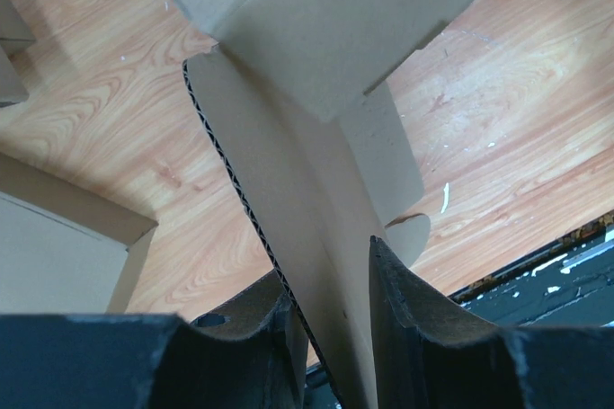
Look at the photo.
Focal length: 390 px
For someone behind the camera facing the same way, is the cardboard near 54,244 on their right-hand side? No
If the image is split into two equal columns numbered 0 and 1 from the right, which holds the cardboard near 54,244, column 1 or column 0? Column 1
To slide the box near 9,27 away from the centre of the photo, which side of it should I push, left or right? Right
